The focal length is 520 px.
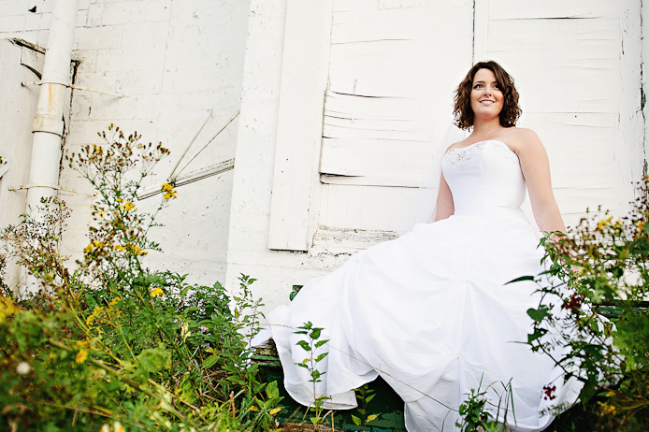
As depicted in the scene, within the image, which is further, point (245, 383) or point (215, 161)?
point (215, 161)

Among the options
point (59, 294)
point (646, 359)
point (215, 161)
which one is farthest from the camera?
point (215, 161)

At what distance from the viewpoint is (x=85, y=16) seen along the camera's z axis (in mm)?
4818

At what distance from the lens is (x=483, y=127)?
9.87 feet

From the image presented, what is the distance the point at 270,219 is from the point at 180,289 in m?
0.77

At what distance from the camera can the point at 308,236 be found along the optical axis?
323 cm

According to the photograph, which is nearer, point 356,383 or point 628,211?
point 356,383

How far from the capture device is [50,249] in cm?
243

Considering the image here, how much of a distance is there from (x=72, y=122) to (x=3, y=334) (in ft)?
13.0

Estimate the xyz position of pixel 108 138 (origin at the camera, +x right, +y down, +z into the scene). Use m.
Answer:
(-1.92, -0.69, 4.61)

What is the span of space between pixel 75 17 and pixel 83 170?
1360 millimetres

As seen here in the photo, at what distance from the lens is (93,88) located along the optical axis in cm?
471

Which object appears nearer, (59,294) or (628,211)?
(59,294)

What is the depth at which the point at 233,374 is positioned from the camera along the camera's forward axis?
2248 millimetres

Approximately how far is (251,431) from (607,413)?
1155 millimetres

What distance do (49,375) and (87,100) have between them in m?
4.08

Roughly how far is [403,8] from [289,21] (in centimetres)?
78

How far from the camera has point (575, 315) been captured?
159cm

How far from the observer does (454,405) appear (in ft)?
6.40

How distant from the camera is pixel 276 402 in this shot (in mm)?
2071

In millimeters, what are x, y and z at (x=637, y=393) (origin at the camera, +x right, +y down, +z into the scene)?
(868, 491, 1439)

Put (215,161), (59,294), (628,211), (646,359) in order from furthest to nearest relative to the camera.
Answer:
(215,161)
(628,211)
(59,294)
(646,359)

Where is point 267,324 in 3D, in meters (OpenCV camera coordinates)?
(-0.27, 0.51, 2.45)
